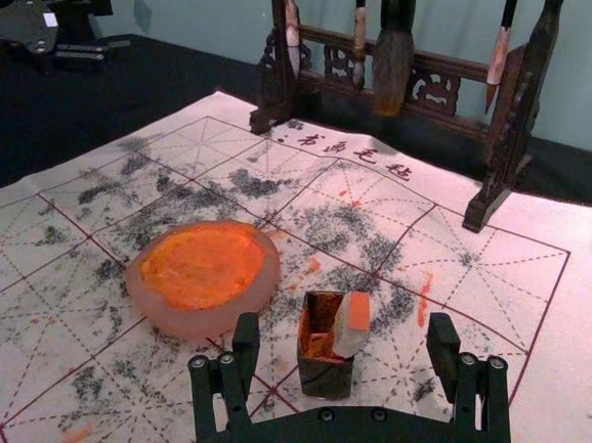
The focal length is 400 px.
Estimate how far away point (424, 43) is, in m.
0.44
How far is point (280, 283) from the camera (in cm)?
27.4
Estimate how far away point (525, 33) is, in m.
0.38
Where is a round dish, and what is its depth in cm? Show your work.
Position in the image: (192, 310)
Edges: (148, 317), (263, 234)
Span in the image = √((263 − 148)² + (317 − 234)²) = 142 px
Physical span ≈ 9.0 cm
Depth = focal length × physical span ÷ span in the image = 400 × 9.0 ÷ 142 = 25.4 cm
